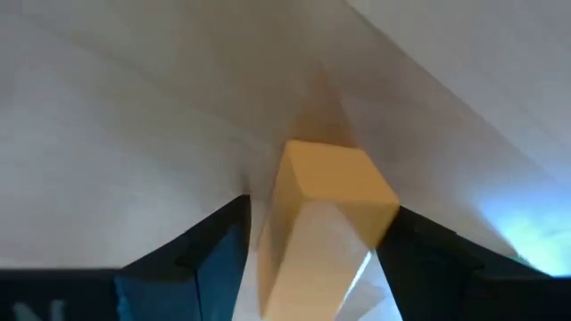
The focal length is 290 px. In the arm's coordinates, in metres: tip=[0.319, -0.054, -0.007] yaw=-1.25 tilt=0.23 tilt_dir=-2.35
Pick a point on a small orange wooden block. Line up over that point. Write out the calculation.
Small orange wooden block: pixel (326, 214)
Where the gripper would land: (311, 208)
Offset right in the picture ~ -0.001 m
Offset up in the picture ~ 0.019 m, after correcting for the viewing angle (in raw pixels, the point is below the landing spot)
Picture right, in the arm's axes = (cos(yaw), sin(yaw)) = (cos(-1.25), sin(-1.25)) = (0.315, -0.949)
Picture up, in the arm's axes = (-sin(yaw), cos(yaw)) = (0.949, 0.315)
Move = offset right * picture right + offset up * picture up = -0.001 * (0.315, -0.949) + 0.019 * (0.949, 0.315) = (0.018, 0.007) m
Goal = tip + move = (0.319, -0.054) + (0.018, 0.007) = (0.337, -0.047) m
Distance to move = sqrt(0.018**2 + 0.007**2) = 0.019 m
Lined up already (within 0.02 m)? 0.019 < 0.02, so yes
